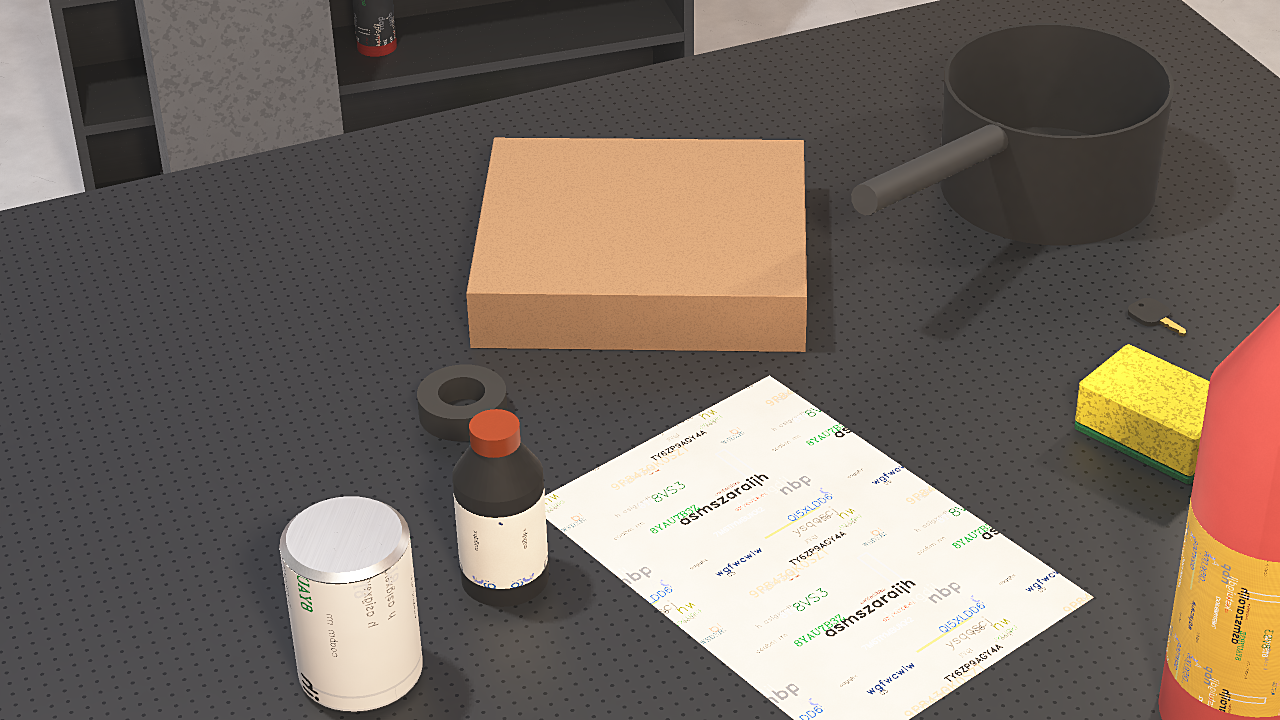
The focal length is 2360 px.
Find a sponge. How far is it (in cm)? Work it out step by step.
Position in the image: (1145, 410)
Edges: (1126, 454), (1168, 363)
Size in pixels = √((1168 - 1126)² + (454 - 363)²) = 100 px
Actual size ≈ 6.8 cm
Distance = focal length · actual size / size in pixels = 2360 · 6.8 / 100 = 160.5 cm
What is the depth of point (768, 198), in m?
1.727
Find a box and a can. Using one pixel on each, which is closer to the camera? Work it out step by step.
Box: pixel (641, 246), depth ≈ 168.0 cm
Can: pixel (352, 603), depth ≈ 132.8 cm
Comparison: 132.8 < 168.0
Closer: can
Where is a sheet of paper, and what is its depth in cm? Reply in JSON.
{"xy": [810, 559], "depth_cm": 148.4}
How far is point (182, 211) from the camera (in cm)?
181.6
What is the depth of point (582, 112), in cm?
192.2
